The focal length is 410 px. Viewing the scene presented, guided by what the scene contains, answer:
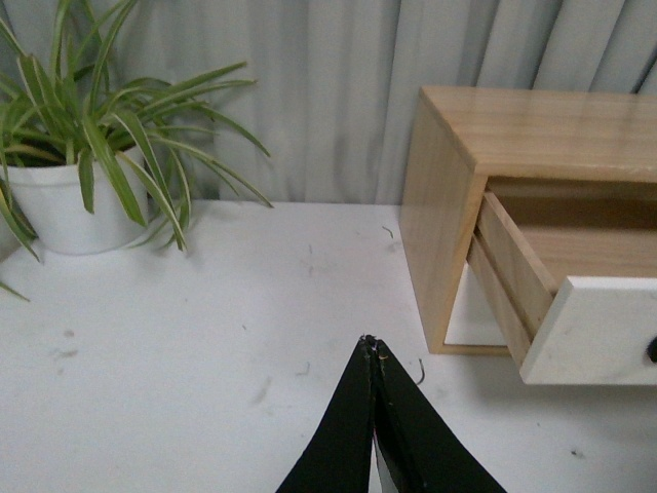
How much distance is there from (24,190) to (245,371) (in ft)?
1.111

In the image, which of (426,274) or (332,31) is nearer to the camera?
(426,274)

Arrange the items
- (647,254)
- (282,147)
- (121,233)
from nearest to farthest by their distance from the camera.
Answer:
(647,254) → (121,233) → (282,147)

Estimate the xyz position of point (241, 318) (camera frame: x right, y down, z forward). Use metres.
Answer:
(-0.097, 0.074, 0.460)

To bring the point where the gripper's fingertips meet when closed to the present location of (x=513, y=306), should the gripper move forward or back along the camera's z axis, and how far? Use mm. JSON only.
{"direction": "forward", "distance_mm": 164}

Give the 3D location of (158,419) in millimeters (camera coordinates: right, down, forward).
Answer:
(-147, 145, 353)

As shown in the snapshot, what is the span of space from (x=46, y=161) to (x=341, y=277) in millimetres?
393

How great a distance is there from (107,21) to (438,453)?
637 millimetres

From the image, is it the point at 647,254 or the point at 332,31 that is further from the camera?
the point at 332,31

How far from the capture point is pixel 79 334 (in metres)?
0.429

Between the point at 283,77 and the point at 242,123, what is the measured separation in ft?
0.300

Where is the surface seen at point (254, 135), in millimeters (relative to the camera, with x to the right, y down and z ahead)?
(-112, -178, 620)

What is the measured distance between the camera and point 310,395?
0.377 m

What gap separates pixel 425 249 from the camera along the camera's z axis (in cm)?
45.5

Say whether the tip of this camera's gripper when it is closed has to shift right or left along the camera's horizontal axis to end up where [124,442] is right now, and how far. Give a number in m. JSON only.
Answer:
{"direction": "left", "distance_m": 0.176}

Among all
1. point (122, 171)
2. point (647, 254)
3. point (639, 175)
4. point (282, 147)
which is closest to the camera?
point (639, 175)

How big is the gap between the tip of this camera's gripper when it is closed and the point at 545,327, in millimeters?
167

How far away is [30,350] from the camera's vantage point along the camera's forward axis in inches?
16.08

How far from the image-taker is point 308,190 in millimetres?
682

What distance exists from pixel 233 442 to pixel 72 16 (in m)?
0.549

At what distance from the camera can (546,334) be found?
8.80 inches

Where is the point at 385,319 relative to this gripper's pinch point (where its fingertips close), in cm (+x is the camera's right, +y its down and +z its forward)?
(5.6, 5.5, 36.4)

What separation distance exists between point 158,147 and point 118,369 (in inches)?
11.99

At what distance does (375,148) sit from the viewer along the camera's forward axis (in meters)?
0.630

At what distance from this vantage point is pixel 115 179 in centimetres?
43.9

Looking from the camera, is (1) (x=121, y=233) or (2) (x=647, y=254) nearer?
(2) (x=647, y=254)

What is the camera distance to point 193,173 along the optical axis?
0.651 m
